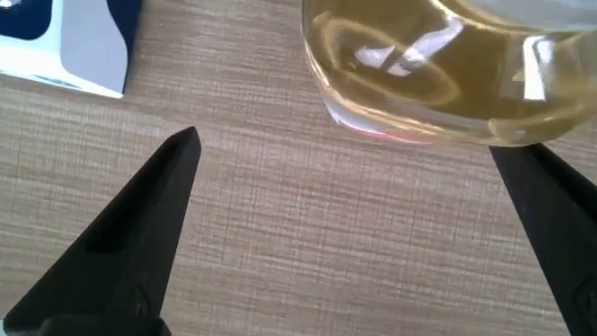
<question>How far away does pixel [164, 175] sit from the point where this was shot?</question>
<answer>9.7 cm</answer>
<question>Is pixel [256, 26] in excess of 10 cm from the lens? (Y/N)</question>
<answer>Y</answer>
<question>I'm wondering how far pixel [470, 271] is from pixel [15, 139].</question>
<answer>27.3 cm</answer>
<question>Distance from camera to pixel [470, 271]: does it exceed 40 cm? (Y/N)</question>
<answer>N</answer>
